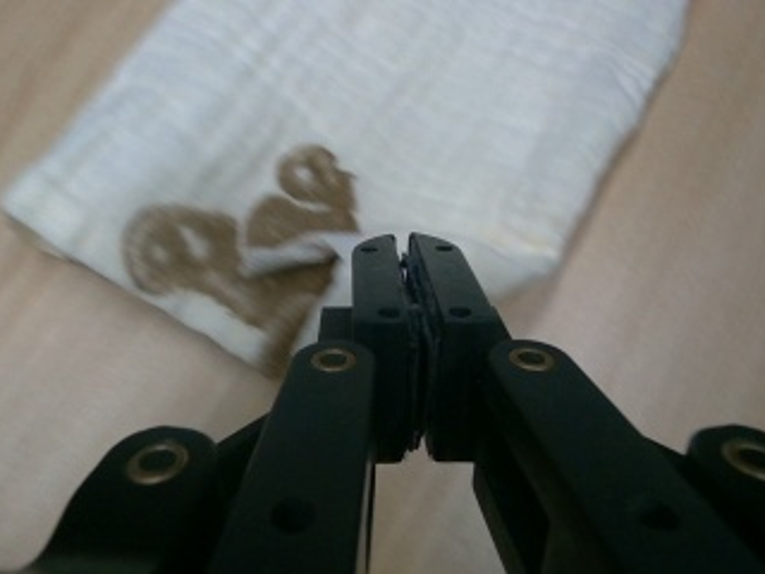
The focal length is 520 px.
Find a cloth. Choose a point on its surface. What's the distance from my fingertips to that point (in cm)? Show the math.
Where the fingertips would meet: pixel (412, 296), depth ≈ 11.2 cm
Cloth: pixel (297, 127), depth ≈ 16.6 cm
Ahead = object depth - fingertip depth = 16.6 - 11.2 = 5.4 cm
Right of the fingertips ≈ -3.2 cm
Down from the fingertips ≈ -5.3 cm
Straight-line distance = √(ahead² + right² + down²) = √(5.4² + (-3.2)² + (-5.3)²) = 8.2 cm
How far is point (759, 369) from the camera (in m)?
0.147
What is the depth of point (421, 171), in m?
0.163
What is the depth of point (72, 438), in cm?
13.4
